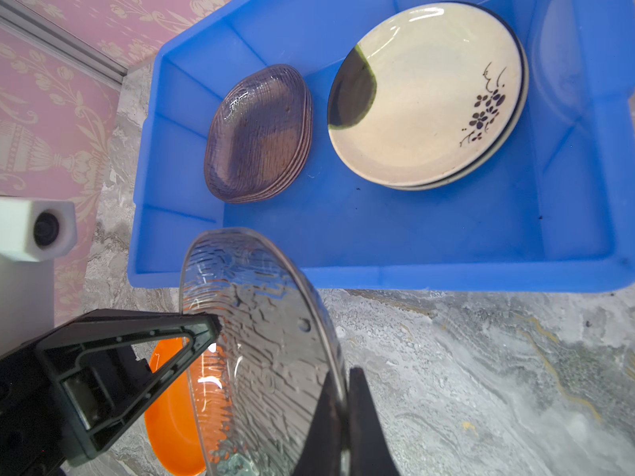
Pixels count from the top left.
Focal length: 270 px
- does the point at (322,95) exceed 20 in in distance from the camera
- no
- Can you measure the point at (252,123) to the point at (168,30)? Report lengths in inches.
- approx. 13.6 in
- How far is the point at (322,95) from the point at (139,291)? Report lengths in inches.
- approx. 15.2 in
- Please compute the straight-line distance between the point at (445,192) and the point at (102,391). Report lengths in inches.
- approx. 10.2 in
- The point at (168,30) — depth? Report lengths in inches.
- approx. 19.9 in
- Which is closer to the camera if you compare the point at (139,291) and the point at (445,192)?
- the point at (445,192)
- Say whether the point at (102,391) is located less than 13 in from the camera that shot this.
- yes
